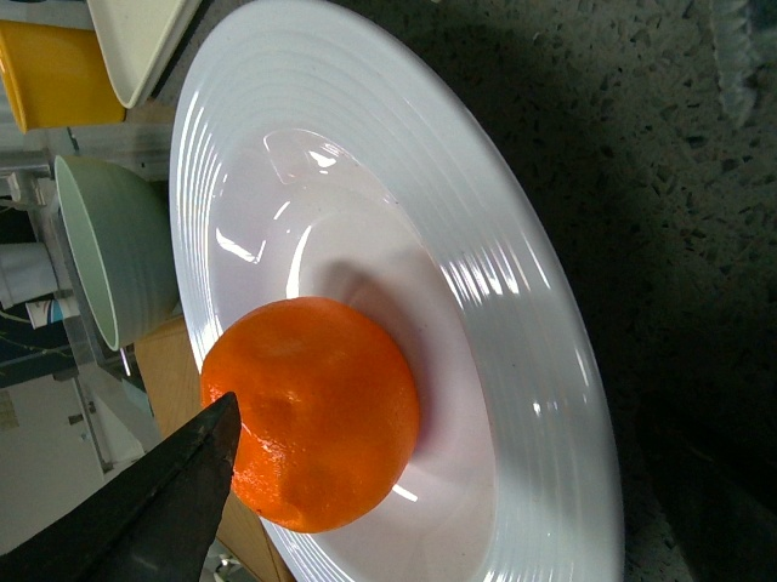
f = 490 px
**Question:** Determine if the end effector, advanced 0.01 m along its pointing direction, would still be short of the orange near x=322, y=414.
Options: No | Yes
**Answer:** Yes

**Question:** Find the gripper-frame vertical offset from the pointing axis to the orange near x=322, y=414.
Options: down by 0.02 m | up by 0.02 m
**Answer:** down by 0.02 m

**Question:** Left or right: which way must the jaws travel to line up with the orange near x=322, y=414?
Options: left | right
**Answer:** left

